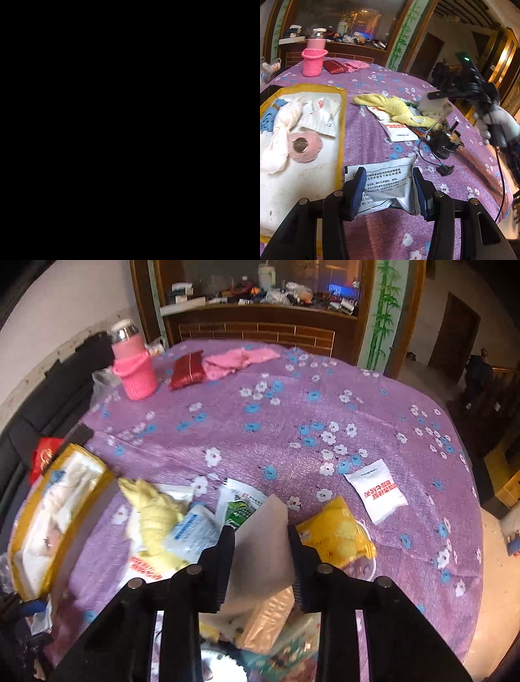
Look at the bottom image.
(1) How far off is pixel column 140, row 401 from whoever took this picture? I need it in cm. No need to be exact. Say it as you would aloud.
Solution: Thirty-five centimetres.
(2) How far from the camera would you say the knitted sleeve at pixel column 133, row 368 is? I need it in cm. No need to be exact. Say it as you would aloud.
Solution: Twenty-nine centimetres.
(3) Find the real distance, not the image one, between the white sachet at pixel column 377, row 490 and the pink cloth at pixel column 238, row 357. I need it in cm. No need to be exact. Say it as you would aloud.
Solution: Thirty-eight centimetres.
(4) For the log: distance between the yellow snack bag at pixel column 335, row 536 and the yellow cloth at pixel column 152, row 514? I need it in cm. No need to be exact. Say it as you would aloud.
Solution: Sixteen centimetres.
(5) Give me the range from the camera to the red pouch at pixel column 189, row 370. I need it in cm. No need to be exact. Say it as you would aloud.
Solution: Thirty-seven centimetres.
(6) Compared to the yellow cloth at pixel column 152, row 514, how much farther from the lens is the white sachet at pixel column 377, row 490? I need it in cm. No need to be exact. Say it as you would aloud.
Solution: Six centimetres.
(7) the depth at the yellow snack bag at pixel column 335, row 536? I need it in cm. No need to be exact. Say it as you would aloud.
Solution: Fifteen centimetres.
